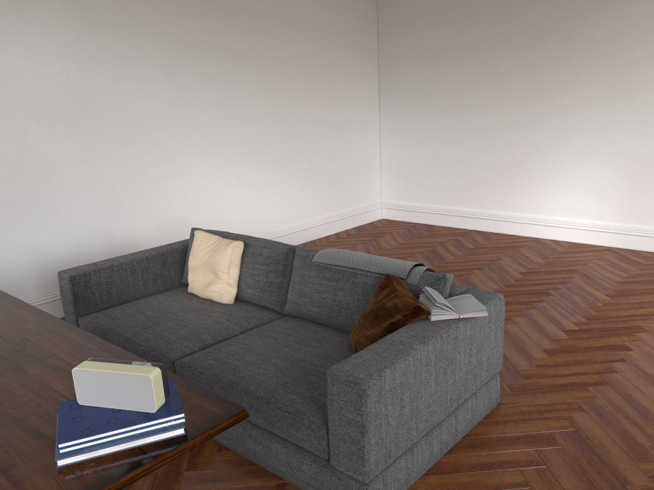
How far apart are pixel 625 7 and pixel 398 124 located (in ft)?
9.53

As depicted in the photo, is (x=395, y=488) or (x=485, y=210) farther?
(x=485, y=210)

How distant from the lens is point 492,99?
21.8ft

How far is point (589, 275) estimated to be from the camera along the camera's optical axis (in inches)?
206

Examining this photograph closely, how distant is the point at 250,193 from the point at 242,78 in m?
1.20

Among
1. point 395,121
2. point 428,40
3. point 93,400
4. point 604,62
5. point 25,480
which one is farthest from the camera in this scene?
point 395,121

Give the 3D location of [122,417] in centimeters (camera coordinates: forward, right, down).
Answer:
(166, -60, 47)

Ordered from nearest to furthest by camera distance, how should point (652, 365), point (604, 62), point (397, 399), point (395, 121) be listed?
point (397, 399) → point (652, 365) → point (604, 62) → point (395, 121)

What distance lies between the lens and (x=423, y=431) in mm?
2546

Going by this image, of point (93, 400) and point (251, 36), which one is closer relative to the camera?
point (93, 400)

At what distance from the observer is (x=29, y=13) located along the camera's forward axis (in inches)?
169

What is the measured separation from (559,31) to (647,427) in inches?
180

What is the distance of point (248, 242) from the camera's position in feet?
12.8

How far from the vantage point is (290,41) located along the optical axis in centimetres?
633

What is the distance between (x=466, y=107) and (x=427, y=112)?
1.80ft

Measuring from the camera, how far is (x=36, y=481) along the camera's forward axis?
148 cm

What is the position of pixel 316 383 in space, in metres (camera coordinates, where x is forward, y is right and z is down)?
(2.67, -0.05, 0.60)

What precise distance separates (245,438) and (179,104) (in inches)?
145

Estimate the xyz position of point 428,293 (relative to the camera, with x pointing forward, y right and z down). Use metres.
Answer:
(2.77, 0.50, 0.18)

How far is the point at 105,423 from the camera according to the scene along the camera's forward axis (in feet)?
5.34

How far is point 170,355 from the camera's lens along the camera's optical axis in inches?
122

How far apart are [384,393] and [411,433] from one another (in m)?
0.34

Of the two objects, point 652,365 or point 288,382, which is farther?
point 652,365
